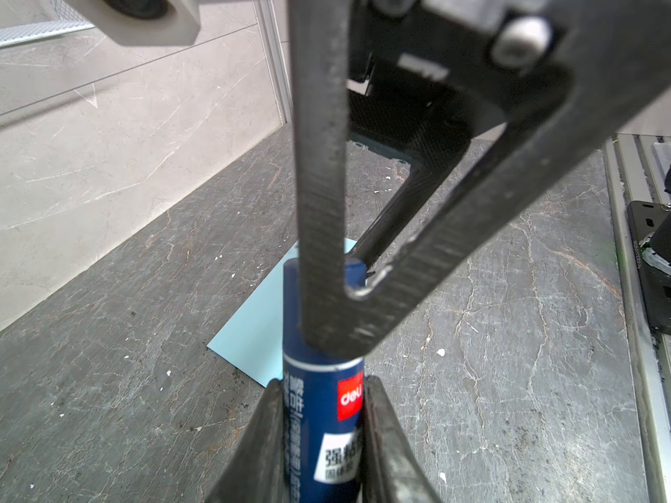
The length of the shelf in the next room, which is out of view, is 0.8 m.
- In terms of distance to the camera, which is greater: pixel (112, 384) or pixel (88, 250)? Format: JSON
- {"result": "pixel (88, 250)"}
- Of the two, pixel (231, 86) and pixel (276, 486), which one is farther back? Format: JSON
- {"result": "pixel (231, 86)"}
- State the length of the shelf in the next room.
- The shelf in the next room is 0.8 m long.
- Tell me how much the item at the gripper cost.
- Can't tell from the photo.
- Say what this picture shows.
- A dark gripper is at a dark blue deli-branded tube, above a grey stone-patterned surface with a light blue square on it.
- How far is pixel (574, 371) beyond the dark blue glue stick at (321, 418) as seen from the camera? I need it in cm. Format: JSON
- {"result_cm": 20.3}
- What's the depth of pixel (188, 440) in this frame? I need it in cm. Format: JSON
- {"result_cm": 27.2}
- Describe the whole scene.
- Dark gripper parts fill the upper middle of the view, with a dark blue tube carrying a red deli logo between the fingers. Behind it, a light blue square lies on a dark grey, veined surface with small white specks. A pale, marble-like wall is on the left, and metal rails with a black part run along the right edge.
